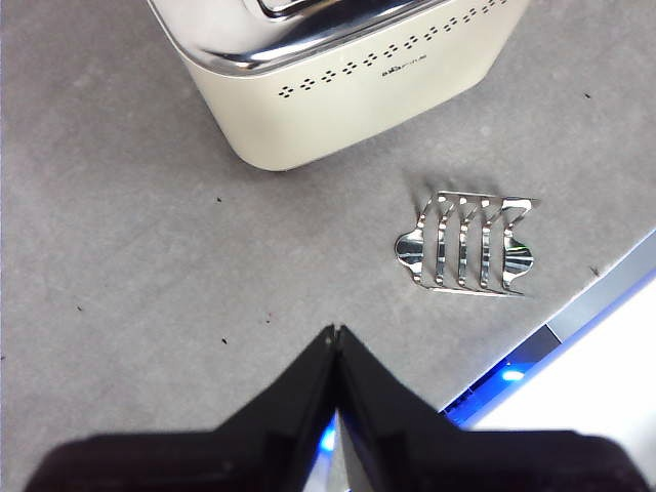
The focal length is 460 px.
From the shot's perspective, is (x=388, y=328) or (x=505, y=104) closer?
(x=388, y=328)

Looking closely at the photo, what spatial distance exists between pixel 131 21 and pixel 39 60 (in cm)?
9.3

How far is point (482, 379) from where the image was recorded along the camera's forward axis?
39.6cm

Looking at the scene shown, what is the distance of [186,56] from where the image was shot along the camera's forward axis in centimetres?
24.4

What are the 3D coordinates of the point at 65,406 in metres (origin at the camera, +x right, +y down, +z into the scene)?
(-0.219, 0.130, 0.379)

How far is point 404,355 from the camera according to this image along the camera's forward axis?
1.282 feet

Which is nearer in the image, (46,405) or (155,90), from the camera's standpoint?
(46,405)

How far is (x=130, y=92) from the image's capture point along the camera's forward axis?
0.429 m

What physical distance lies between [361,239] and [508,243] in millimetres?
129

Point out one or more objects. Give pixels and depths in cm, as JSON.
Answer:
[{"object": "grey counter", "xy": [123, 267], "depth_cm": 39.9}]

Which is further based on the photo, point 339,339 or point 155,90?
point 155,90

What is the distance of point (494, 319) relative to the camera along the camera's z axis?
39.7 centimetres

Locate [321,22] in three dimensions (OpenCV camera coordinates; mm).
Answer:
(-7, -116, 241)

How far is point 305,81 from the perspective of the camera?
0.877 ft

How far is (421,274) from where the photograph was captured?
40.3 cm

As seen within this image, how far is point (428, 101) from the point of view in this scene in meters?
0.388

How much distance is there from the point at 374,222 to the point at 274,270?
97mm

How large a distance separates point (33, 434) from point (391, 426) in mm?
408
